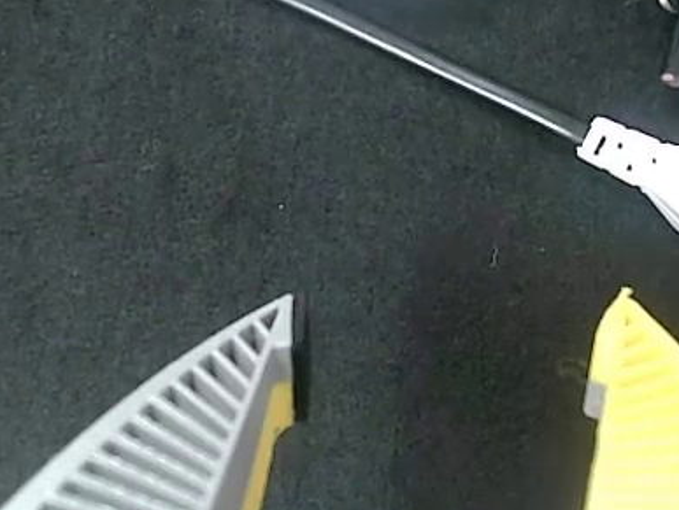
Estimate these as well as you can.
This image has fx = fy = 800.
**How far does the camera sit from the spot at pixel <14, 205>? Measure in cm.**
17.7 centimeters.

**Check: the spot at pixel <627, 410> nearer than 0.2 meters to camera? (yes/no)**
Yes.

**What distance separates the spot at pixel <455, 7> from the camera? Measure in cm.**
17.6 centimeters.

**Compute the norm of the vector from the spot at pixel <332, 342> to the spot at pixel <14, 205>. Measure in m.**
0.077 meters.

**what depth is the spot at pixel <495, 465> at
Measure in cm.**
16.4 centimeters.

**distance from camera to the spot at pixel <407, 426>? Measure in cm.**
16.6 centimeters.

